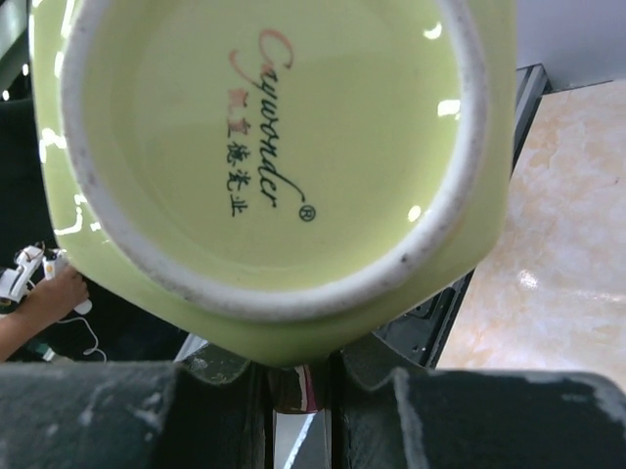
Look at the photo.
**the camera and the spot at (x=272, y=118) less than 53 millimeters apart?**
Nope

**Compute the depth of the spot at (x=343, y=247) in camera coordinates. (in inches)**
2.8

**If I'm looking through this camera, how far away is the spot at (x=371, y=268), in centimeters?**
6.8

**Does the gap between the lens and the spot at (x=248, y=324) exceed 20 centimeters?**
Nope

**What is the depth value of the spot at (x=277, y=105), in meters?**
0.072

